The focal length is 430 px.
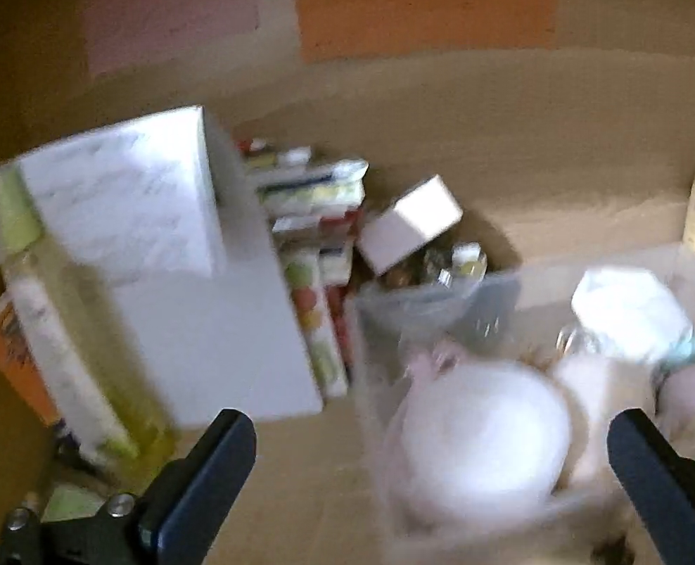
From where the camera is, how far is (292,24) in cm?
28.1

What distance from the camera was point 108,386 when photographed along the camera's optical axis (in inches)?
9.33

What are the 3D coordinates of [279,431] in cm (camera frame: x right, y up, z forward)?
(-4.9, -10.1, 28.3)

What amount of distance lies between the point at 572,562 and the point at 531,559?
2.2 cm

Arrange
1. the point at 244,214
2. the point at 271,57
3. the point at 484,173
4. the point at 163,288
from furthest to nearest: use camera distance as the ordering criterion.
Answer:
the point at 484,173 > the point at 271,57 > the point at 163,288 > the point at 244,214

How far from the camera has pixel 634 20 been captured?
0.268m

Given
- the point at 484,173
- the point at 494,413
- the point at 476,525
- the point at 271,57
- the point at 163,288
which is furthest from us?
the point at 484,173

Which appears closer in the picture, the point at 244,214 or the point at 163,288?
the point at 244,214

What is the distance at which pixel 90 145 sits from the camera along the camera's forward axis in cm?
16.4

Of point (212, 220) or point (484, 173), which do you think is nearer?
point (212, 220)

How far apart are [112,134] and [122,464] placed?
0.739ft

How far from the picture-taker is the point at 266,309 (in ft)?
0.821

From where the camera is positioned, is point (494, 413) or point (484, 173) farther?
point (484, 173)

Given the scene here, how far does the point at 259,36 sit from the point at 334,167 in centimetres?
12.9

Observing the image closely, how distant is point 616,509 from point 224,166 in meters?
0.243

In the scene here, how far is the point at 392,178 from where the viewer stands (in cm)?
34.6

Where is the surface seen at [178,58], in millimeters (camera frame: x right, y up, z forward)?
(-139, 170, 286)

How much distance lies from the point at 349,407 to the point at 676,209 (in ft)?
1.302

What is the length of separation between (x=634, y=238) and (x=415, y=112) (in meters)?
0.270

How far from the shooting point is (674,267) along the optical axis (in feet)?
0.849

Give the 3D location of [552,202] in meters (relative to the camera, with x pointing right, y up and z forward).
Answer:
(0.186, 0.075, 0.360)

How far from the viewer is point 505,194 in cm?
35.7

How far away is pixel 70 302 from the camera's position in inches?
8.38
